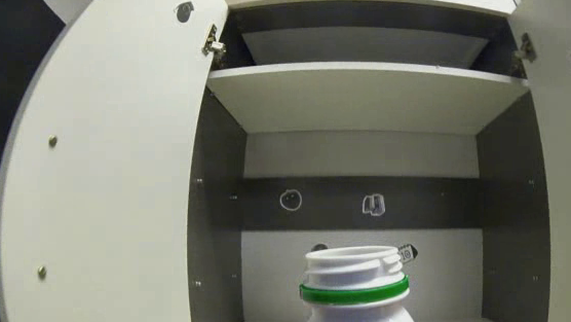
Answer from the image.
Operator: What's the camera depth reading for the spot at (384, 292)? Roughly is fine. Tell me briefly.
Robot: 4 in.
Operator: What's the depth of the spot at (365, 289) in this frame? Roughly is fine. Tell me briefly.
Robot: I'd estimate 4 in.
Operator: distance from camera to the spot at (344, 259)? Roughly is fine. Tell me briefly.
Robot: Looks like 4 in.
